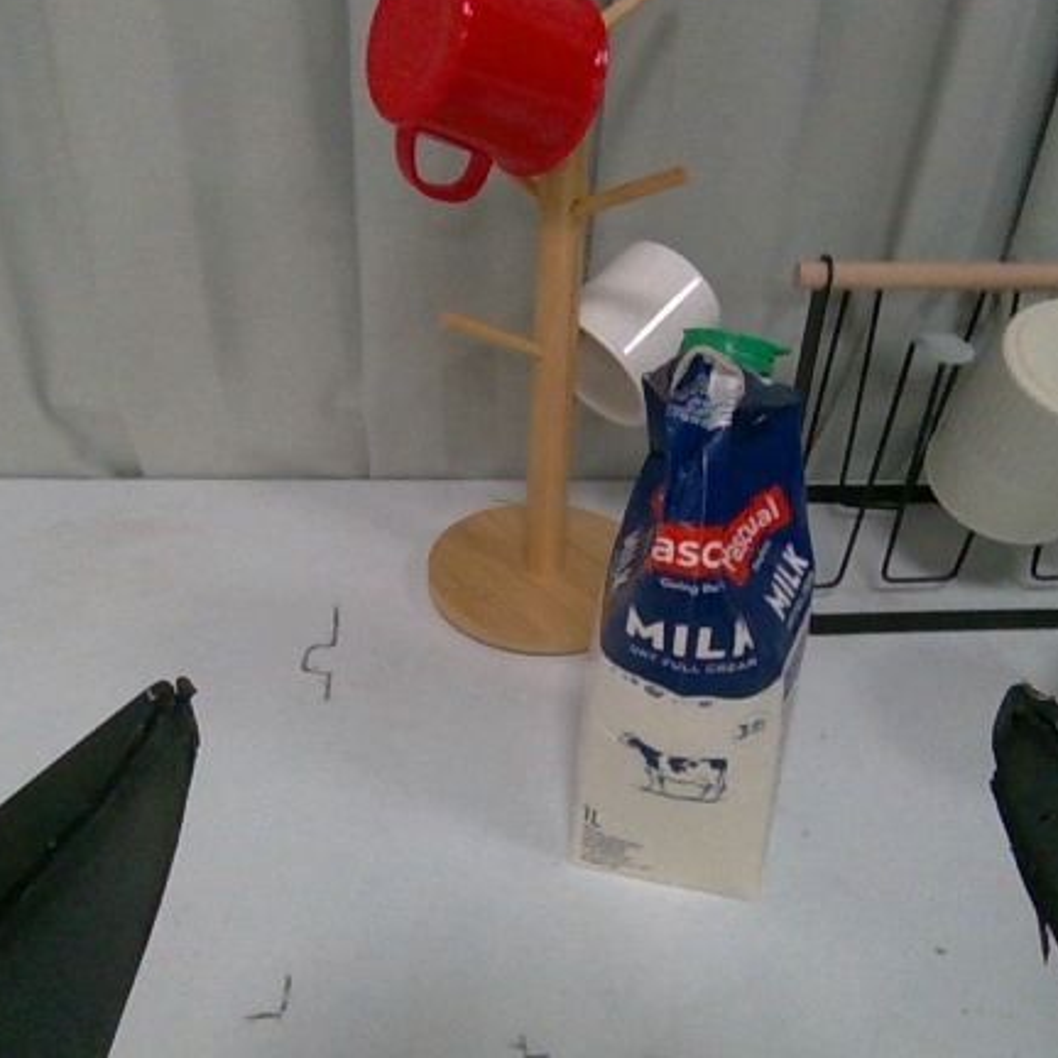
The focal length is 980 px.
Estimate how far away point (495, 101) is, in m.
0.361
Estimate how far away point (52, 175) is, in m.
0.500
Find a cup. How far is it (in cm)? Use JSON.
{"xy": [483, 55], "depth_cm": 34.8}
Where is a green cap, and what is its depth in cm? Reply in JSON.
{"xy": [757, 353], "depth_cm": 30.3}
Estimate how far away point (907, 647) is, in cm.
50.0
